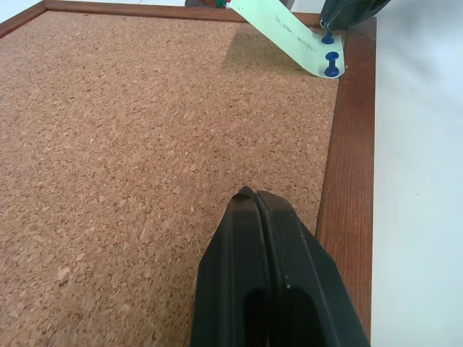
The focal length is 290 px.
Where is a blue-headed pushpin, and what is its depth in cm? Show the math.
Pixel: (331, 71)
Edge pixels: (332, 52), (332, 76)
Span in the image = 76 - 52 = 24 px
True span ~ 1.4 cm
Distance from the camera = focal length * true span / span in the image = 290 * 1.4 / 24 = 16.9 cm
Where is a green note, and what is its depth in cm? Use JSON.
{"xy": [269, 16], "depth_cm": 15.9}
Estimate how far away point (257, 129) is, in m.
0.135
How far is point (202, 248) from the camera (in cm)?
9.9
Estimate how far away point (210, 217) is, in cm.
10.6
